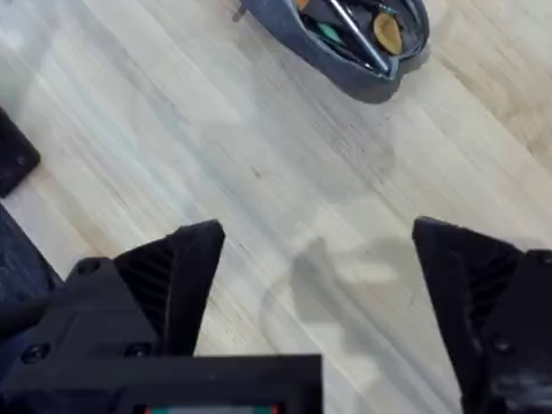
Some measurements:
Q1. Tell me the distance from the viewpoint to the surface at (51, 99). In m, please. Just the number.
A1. 0.492

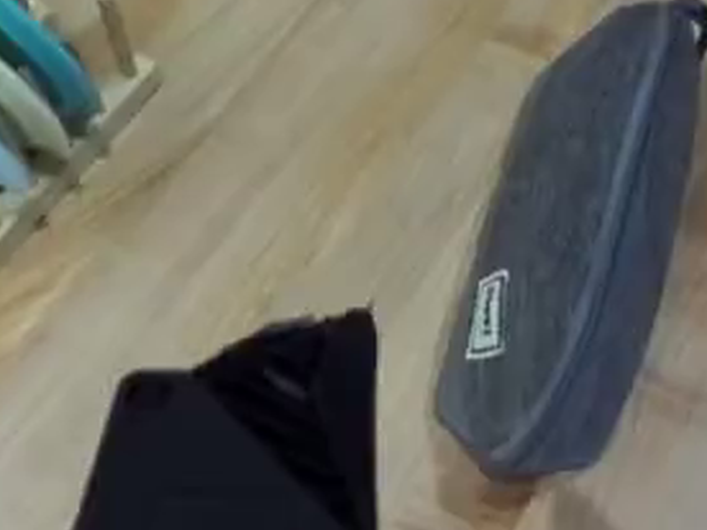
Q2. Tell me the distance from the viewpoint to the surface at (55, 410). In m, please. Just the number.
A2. 0.409

